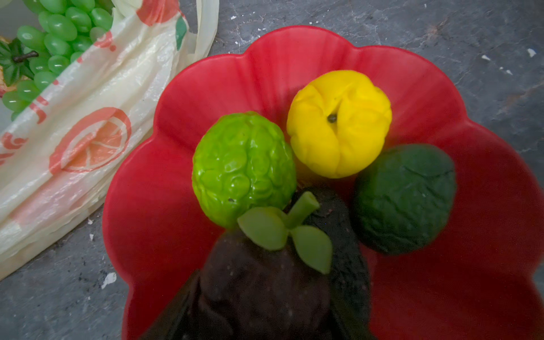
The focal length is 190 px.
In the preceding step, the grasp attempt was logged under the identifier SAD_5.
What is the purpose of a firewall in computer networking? A firewall monitors and filters network traffic in order to block unauthorised access.
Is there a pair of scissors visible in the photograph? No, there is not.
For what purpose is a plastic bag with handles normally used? It is normally used for carrying goods such as groceries.
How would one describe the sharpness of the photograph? Somewhat soft and blurry
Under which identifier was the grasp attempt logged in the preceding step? The grasp attempt was logged under the identifier SAD_5.
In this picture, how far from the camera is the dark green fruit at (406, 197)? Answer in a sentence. I'd say 4.3 in.
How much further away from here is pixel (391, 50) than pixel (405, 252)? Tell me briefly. Approximately 1.1 in.
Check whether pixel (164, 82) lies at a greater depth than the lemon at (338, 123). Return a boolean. true
